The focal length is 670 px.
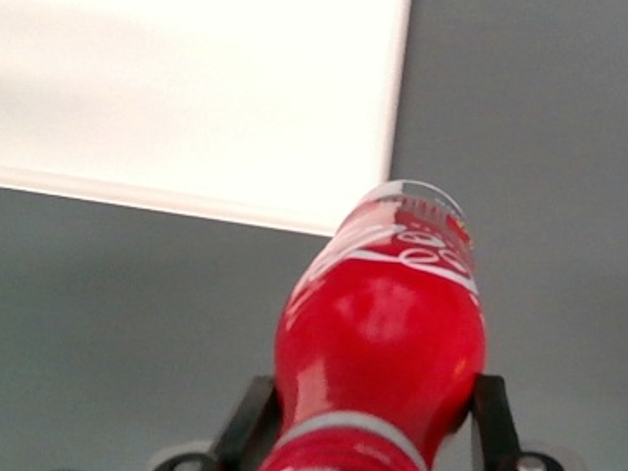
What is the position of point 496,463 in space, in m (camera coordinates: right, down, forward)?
(0.030, 0.038, 0.110)

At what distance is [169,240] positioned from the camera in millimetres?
626

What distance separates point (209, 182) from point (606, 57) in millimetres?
357

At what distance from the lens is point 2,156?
2.081ft

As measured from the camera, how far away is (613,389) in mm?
581

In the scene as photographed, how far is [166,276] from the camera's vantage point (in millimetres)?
635

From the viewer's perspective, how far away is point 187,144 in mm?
599

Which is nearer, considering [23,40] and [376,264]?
[376,264]

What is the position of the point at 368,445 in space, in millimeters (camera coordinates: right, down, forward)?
(9, 33, 107)

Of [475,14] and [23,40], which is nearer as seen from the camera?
[475,14]

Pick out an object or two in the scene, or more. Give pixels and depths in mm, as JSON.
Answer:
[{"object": "coke bottle", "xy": [376, 390], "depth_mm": 131}]

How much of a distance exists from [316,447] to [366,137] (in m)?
0.476

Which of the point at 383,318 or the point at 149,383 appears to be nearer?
the point at 383,318

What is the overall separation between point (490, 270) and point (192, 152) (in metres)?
0.282

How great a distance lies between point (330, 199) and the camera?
1.920 ft

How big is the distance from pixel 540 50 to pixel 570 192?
123 millimetres

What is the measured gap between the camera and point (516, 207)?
0.557 meters

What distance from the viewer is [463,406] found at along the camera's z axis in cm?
14.4
